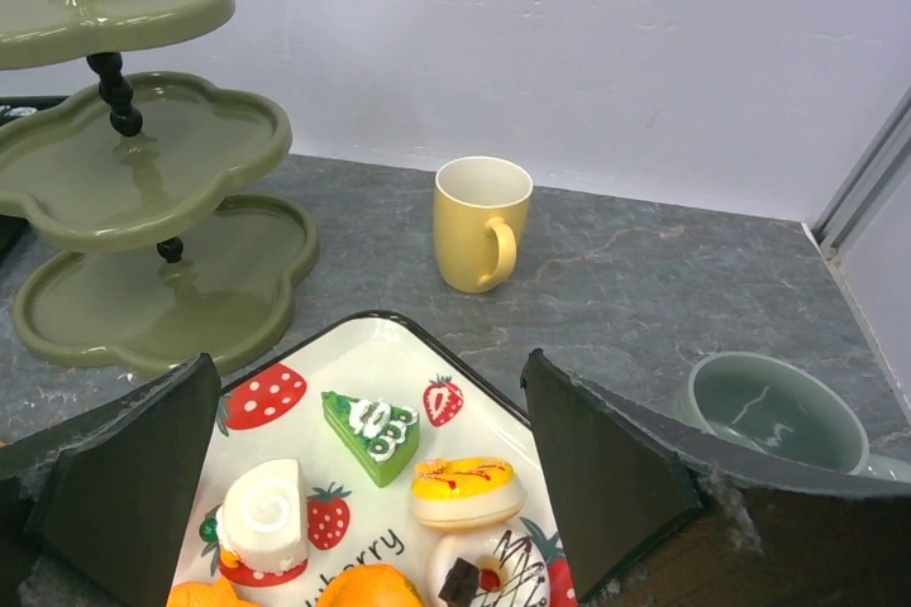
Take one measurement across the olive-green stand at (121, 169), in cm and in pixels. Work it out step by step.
True span ~ 22.0 cm
Opposite edges: (0, 212), (284, 112)
Span in the image = sqrt((284 - 0)**2 + (212 - 112)**2) = 301 px
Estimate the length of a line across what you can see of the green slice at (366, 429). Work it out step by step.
True span ~ 4.4 cm
Opposite edges: (346, 445), (397, 406)
Span in the image = sqrt((397 - 346)**2 + (445 - 406)**2) = 64 px
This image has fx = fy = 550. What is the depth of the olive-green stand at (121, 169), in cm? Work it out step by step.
Distance = focal length * true span / span in the image = 550 * 22.0 / 301 = 40.2 cm
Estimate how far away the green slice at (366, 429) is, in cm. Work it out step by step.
Distance = focal length * true span / span in the image = 550 * 4.4 / 64 = 37.8 cm
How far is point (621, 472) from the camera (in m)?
0.092
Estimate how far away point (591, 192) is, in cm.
63.8
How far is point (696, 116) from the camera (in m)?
0.563
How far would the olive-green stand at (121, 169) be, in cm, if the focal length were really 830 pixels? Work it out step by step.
Distance = focal length * true span / span in the image = 830 * 22.0 / 301 = 60.7 cm
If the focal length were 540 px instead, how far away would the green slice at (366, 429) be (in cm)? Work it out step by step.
Distance = focal length * true span / span in the image = 540 * 4.4 / 64 = 37.1 cm
